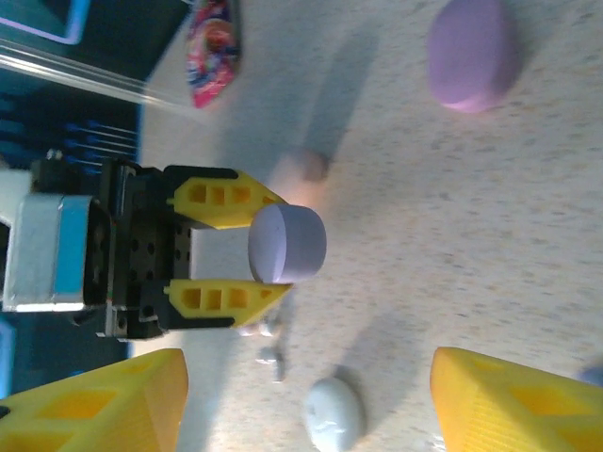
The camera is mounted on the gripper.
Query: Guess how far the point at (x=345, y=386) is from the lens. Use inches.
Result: 10.1
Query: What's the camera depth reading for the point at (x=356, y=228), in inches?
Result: 10.6
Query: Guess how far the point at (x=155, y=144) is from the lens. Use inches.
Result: 28.5
